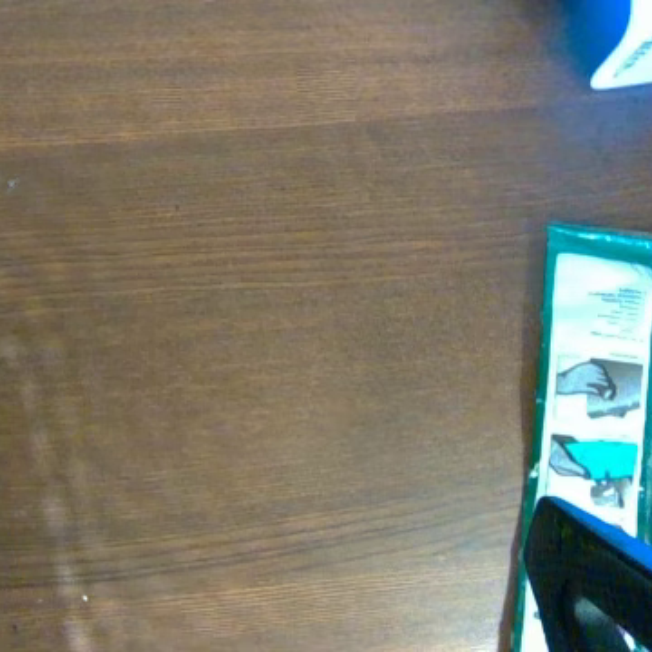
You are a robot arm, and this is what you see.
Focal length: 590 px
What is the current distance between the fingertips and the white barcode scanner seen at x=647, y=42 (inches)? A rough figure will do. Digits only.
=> 16
